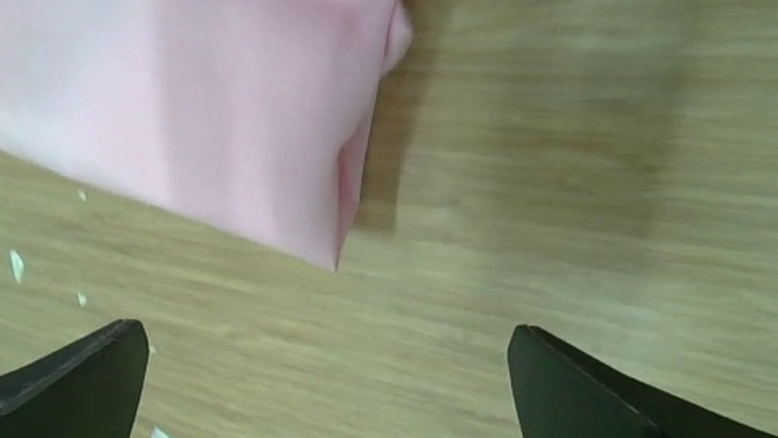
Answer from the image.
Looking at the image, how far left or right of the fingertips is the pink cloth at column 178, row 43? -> About 0.046 m left.
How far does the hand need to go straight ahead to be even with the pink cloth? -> Estimated 0.098 m.
